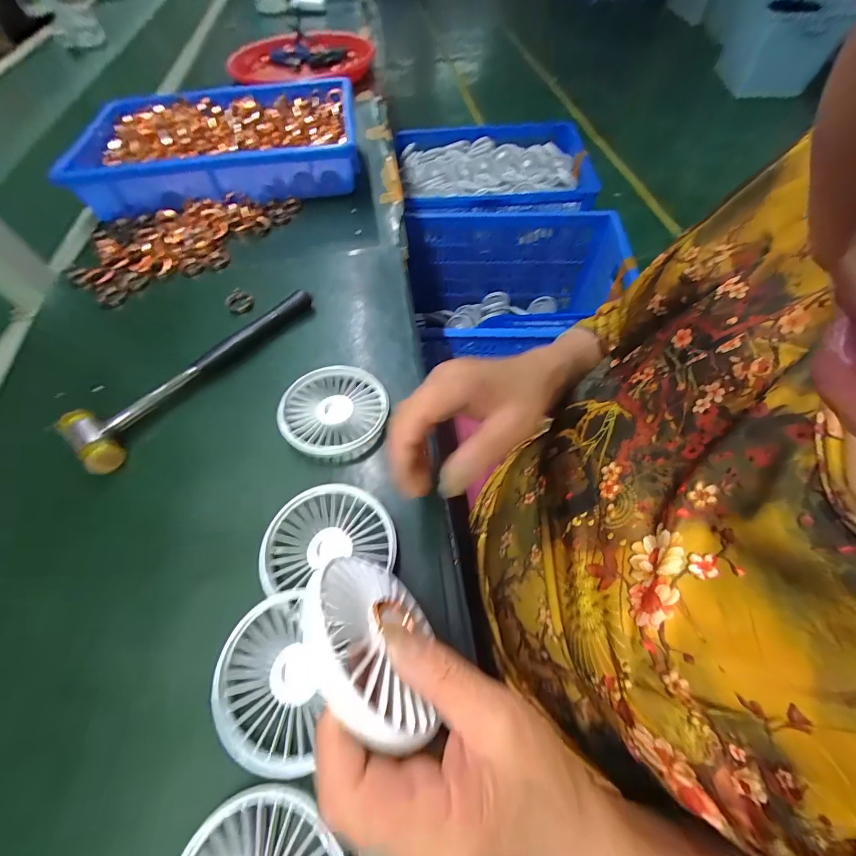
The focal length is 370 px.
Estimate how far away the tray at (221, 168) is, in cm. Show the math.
Endpoints: (52, 166), (355, 134)
Real size ≈ 42.8 cm
Size in pixels = √((355 - 52)² + (166 - 134)²) = 305 px
Depth = focal length × real size / size in pixels = 370 × 42.8 / 305 = 51.9 cm
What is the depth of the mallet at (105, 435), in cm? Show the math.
Endpoints: (60, 435), (313, 302)
Real size ≈ 26.8 cm
Size in pixels = √((313 - 60)² + (435 - 302)²) = 286 px
Depth = focal length × real size / size in pixels = 370 × 26.8 / 286 = 34.7 cm
